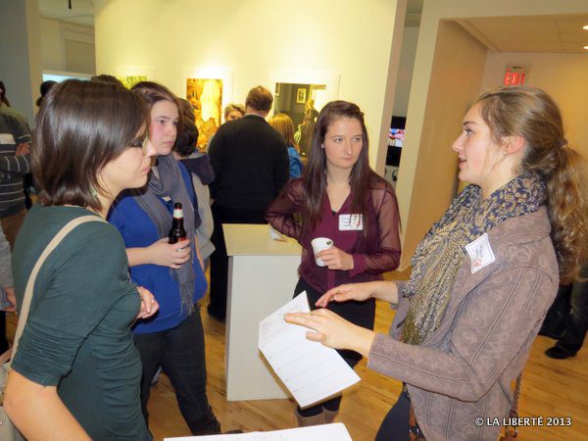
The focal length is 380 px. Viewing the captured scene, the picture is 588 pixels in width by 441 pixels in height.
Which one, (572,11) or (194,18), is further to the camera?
(194,18)

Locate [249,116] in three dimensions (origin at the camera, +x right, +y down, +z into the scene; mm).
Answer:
(-387, -906, 3268)

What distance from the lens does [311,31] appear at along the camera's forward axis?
4336 millimetres

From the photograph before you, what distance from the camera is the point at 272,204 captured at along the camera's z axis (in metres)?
2.00

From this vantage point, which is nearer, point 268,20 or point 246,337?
point 246,337

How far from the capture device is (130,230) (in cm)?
140

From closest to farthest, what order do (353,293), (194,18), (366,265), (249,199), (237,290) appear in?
(353,293) → (366,265) → (237,290) → (249,199) → (194,18)

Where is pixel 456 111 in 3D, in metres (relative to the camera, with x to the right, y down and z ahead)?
(2.32, -1.56, 5.38)

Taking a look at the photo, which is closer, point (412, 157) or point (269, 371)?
point (269, 371)

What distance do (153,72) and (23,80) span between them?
208cm

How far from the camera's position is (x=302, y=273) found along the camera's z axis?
1.85 m

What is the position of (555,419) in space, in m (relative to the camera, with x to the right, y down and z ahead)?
(1.42, 1.09, 2.05)

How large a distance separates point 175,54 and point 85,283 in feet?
19.6

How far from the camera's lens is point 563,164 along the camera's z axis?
92cm

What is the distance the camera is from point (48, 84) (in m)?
4.19

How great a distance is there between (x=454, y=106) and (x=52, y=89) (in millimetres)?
5379

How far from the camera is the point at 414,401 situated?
1.02 meters

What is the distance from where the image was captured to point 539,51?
588 cm

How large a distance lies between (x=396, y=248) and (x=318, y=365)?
873mm

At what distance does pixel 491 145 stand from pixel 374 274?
899mm

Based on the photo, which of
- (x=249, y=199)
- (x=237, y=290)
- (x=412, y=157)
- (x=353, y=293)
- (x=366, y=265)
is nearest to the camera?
(x=353, y=293)

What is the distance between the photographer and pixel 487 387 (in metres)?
0.85

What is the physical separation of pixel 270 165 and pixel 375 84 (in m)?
1.54
